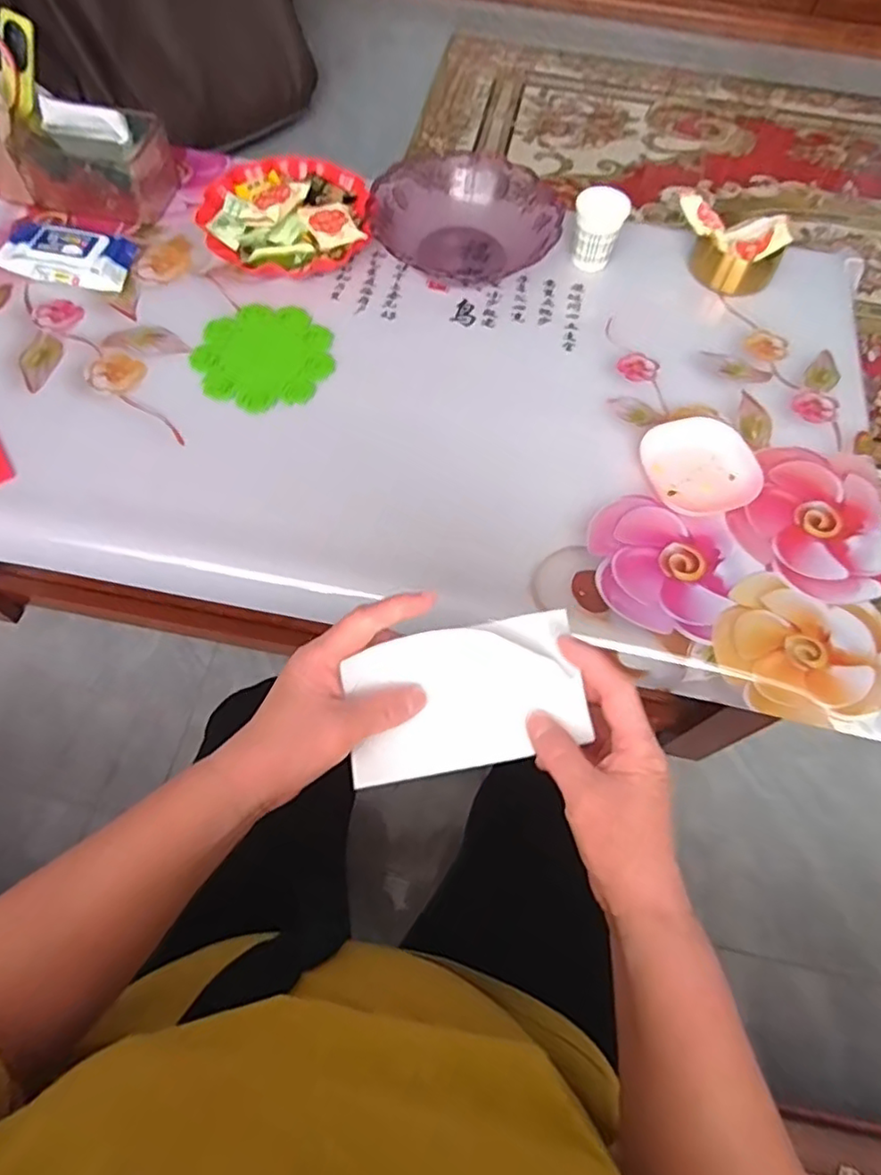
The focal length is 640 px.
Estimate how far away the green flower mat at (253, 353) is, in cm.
78.9
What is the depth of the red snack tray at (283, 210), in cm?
87.4
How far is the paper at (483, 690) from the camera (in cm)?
38.2
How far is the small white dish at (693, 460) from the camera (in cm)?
73.3
